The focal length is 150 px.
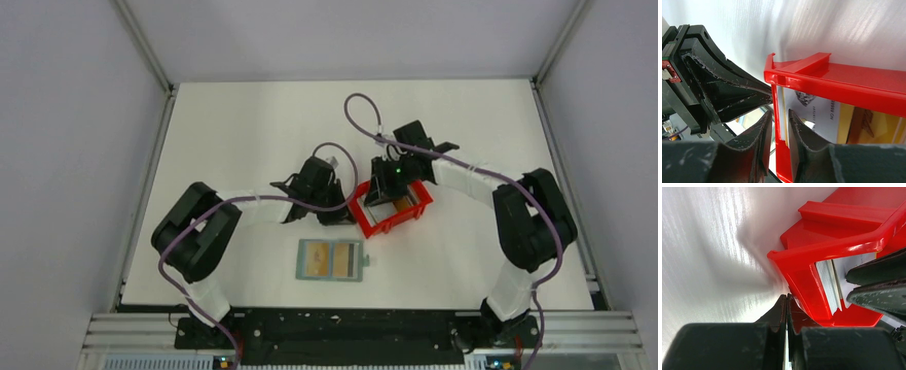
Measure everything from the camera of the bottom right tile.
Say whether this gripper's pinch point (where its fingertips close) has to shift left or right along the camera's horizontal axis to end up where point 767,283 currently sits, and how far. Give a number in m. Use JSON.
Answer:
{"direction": "left", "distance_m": 0.018}

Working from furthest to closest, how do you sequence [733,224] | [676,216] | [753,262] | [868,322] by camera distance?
1. [868,322]
2. [753,262]
3. [733,224]
4. [676,216]

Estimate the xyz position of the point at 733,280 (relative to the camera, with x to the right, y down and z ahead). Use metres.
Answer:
(-0.042, 0.001, 0.120)

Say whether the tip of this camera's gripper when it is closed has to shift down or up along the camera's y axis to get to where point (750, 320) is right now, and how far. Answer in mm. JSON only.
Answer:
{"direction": "down", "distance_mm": 23}

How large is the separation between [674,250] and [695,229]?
1.8 centimetres

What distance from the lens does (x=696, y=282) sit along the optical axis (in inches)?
4.06

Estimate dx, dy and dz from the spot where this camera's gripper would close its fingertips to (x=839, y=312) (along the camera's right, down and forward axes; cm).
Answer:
(5.7, 1.7, 1.0)

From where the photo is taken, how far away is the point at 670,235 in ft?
0.274

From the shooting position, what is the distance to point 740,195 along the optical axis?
9.7 centimetres

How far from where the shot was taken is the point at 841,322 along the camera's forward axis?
155 millimetres

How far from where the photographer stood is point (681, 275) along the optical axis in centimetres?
9.5

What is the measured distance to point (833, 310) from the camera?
0.498 ft

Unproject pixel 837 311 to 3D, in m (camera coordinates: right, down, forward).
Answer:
(0.055, 0.035, 0.159)

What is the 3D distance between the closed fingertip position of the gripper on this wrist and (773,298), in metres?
0.016

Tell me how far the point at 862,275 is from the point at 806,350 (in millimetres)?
115

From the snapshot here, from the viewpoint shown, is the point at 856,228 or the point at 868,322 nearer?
the point at 856,228

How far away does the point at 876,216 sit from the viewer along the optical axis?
82mm

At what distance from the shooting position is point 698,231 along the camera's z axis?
0.091 meters

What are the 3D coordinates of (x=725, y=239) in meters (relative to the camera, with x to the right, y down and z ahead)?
(-0.042, -0.028, 0.103)

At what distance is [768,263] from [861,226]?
78 millimetres

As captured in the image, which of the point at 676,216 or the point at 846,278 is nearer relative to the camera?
the point at 676,216

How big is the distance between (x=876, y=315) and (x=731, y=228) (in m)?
0.159

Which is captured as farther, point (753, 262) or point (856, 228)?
point (753, 262)

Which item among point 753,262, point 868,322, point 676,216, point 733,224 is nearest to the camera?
point 676,216

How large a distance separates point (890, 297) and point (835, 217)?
2.44 inches

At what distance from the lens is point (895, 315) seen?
0.099 meters
